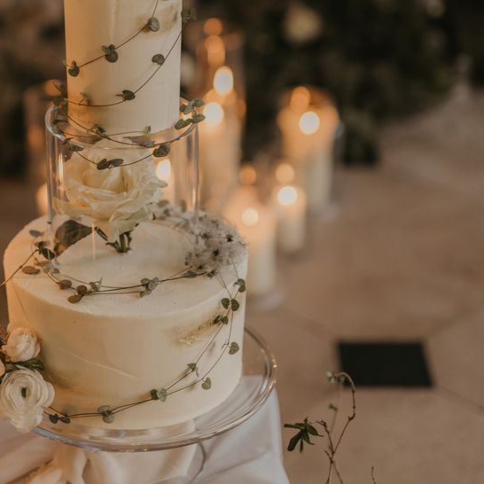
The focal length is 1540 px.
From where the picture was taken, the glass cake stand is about 1.5 metres away.
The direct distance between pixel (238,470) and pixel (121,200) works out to 0.3 metres.
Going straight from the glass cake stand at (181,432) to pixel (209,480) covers 0.1 metres.
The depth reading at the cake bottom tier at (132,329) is 1.5 metres.
